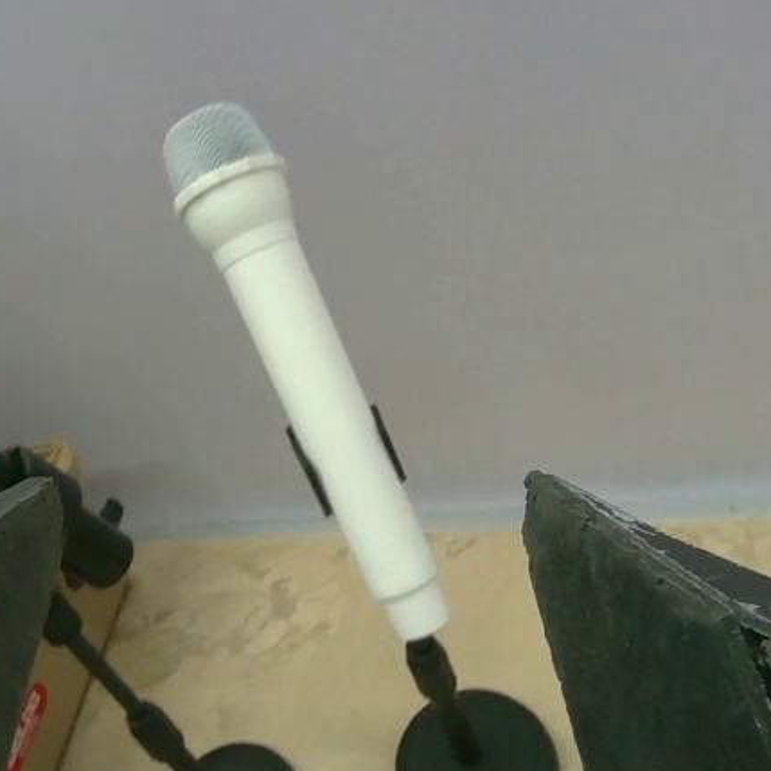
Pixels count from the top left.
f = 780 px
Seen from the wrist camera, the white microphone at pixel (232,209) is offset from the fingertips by 2.1 centimetres to the left.
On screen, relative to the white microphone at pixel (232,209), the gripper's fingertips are lower.
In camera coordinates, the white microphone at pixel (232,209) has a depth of 30.3 centimetres.
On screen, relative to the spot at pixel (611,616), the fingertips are higher.
